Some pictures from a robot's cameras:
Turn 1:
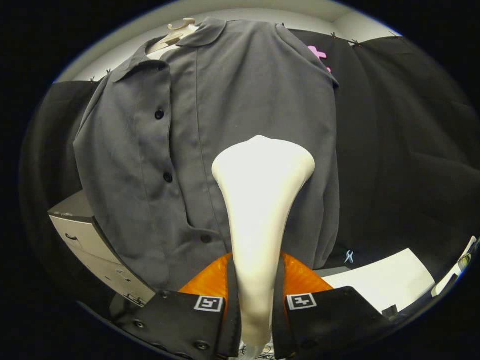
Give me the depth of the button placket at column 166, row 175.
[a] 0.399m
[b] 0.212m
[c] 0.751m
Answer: b
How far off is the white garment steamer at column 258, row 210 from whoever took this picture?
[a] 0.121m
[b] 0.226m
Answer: a
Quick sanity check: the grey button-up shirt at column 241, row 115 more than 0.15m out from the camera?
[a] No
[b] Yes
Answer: b
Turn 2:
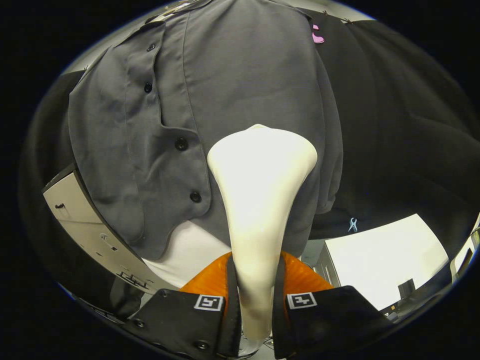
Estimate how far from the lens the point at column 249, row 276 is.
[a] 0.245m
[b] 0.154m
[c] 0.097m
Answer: c
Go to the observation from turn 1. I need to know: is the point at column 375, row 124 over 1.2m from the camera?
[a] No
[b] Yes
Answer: a
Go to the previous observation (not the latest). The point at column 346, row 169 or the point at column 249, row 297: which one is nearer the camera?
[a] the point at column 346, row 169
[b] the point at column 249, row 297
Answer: b
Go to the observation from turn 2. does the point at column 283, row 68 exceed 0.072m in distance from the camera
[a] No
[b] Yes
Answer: b
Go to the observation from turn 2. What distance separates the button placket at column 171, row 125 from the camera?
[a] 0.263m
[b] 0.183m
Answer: b
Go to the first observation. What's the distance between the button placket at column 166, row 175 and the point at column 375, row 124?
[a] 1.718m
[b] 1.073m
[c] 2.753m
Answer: b
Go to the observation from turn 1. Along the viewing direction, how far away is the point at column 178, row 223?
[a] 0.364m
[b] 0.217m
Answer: b
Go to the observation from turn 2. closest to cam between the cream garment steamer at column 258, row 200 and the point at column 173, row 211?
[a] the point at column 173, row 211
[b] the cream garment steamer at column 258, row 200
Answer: b
